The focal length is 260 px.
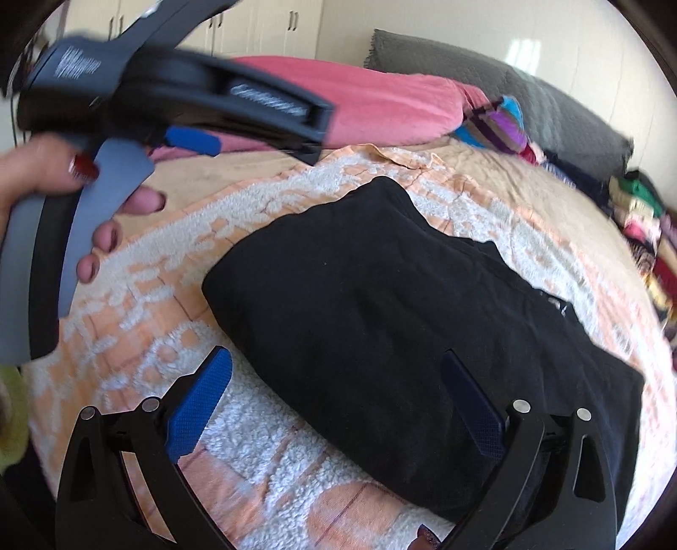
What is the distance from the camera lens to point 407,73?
4.679ft

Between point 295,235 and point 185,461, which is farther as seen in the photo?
point 295,235

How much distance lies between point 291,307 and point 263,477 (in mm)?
100

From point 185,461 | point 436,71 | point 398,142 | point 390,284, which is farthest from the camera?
point 436,71

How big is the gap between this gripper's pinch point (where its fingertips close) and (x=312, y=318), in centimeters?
2.8

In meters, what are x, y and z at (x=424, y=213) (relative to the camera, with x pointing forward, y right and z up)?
(0.319, 0.116, 0.086)

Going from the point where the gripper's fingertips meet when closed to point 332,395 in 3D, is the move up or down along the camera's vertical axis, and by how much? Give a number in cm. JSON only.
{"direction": "down", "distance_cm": 2.5}

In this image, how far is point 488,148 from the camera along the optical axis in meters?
0.842

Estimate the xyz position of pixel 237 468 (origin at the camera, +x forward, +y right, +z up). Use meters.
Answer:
(0.102, -0.052, -0.101)

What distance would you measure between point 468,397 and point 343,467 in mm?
83

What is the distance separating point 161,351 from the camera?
14.1 centimetres

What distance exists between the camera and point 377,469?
10.6 cm

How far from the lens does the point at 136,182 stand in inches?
3.33

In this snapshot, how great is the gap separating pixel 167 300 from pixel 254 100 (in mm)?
165

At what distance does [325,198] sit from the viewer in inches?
11.97

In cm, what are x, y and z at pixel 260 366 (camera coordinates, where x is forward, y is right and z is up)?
(12.9, -4.1, -4.7)

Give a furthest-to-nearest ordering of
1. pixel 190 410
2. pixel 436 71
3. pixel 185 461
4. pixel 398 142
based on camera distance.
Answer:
pixel 436 71
pixel 398 142
pixel 185 461
pixel 190 410

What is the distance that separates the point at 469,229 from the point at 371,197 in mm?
159

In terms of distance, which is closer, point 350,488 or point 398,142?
point 350,488

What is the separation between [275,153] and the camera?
16.37 inches

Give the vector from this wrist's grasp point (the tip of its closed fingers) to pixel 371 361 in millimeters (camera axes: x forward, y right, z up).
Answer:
(8, 18, -9)

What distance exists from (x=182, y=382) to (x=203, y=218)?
0.222 meters

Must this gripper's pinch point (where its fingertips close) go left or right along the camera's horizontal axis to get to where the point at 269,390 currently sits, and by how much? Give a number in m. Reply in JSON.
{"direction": "left", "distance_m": 0.041}

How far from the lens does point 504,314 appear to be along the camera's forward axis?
17.9cm

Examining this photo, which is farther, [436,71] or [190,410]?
[436,71]

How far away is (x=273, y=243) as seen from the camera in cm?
17.2

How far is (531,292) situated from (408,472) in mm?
203
